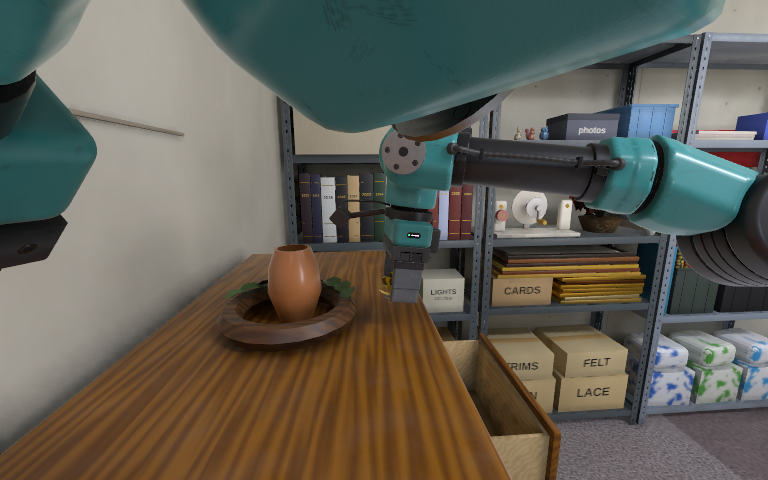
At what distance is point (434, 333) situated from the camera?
1.548ft

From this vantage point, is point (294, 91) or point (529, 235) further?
point (529, 235)

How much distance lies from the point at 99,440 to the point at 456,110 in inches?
15.35

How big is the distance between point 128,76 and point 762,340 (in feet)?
9.689

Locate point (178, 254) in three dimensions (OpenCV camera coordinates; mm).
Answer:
(-368, 26, 597)

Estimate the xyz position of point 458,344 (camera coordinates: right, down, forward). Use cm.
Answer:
(21.9, 30.7, 98.1)

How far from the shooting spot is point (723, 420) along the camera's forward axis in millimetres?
1830

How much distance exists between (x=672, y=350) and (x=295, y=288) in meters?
2.184

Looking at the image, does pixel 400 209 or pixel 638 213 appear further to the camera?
pixel 400 209

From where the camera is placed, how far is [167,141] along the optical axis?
57.0 centimetres

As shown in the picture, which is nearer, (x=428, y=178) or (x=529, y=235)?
(x=428, y=178)

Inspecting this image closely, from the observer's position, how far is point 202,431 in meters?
0.297

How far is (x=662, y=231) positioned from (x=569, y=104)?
181.6 centimetres

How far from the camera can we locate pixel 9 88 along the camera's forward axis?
0.228 feet

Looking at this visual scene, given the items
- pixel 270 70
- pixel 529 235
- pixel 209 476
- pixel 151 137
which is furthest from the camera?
pixel 529 235

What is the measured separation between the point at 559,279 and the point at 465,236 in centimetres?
54.0

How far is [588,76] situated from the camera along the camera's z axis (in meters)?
1.820

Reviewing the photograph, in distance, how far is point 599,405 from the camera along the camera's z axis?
1784 millimetres

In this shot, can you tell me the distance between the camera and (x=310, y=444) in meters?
0.282

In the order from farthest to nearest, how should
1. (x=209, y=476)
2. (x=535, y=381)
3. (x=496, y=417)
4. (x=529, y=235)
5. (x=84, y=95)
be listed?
(x=535, y=381) → (x=529, y=235) → (x=496, y=417) → (x=84, y=95) → (x=209, y=476)

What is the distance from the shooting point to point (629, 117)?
149.1 centimetres

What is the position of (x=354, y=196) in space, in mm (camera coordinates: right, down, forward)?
(-128, -189, 1452)

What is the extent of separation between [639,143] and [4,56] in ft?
1.396
